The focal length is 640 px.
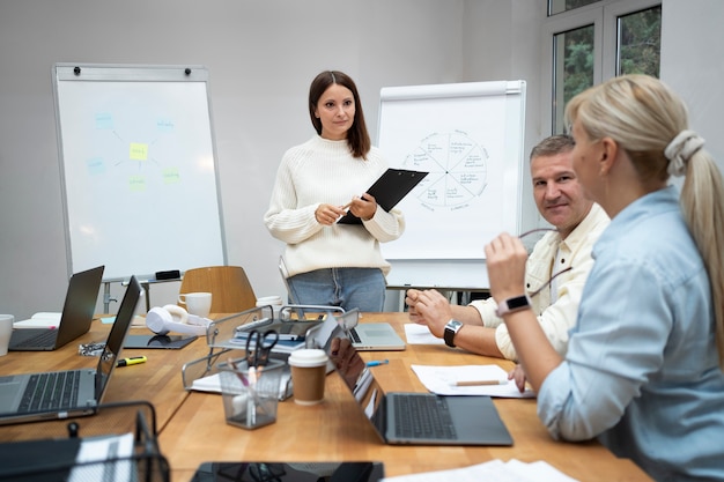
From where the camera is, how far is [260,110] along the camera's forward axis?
13.7 feet

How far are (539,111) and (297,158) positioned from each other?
202cm

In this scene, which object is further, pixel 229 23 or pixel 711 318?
pixel 229 23

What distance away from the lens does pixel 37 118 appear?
3.97m

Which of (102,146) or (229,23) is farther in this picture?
(229,23)

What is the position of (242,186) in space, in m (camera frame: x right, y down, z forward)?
(-0.79, -0.36, 4.21)

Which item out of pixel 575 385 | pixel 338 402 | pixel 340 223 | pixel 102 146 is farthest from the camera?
pixel 102 146

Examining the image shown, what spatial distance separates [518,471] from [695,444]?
0.34m

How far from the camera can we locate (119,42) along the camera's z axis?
13.2 feet

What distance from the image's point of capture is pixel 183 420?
1.21 m

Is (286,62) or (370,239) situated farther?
(286,62)

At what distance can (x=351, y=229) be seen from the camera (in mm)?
2607

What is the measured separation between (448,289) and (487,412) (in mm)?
1944

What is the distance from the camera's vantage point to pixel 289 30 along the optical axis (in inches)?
165

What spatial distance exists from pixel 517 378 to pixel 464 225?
1935 mm

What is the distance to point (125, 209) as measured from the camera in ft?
10.9

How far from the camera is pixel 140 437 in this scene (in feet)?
2.61

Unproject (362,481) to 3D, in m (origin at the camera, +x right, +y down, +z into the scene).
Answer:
(0.00, 0.58, 1.54)

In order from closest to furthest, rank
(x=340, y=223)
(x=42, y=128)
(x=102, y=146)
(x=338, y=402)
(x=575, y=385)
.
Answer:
(x=575, y=385) < (x=338, y=402) < (x=340, y=223) < (x=102, y=146) < (x=42, y=128)

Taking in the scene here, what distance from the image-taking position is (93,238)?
3254mm

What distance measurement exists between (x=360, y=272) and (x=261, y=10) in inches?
91.1

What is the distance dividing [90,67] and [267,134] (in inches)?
47.5

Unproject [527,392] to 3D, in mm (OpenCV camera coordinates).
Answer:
(349, 318, 1341)
